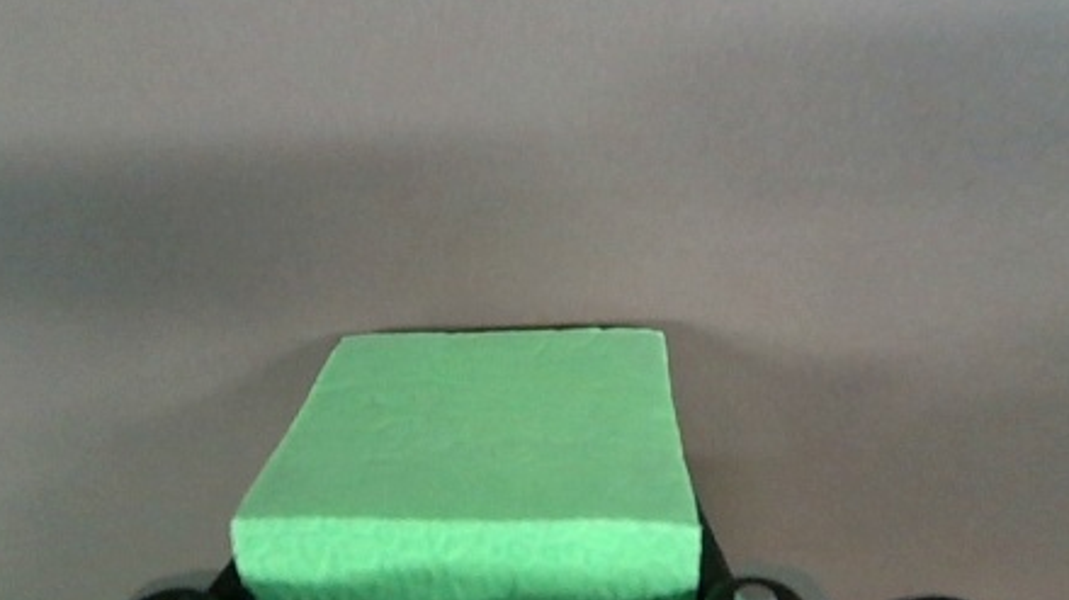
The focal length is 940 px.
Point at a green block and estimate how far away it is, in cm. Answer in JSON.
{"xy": [465, 538], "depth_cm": 11.5}
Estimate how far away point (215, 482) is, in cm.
19.2
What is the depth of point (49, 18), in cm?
17.4
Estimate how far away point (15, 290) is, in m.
0.186
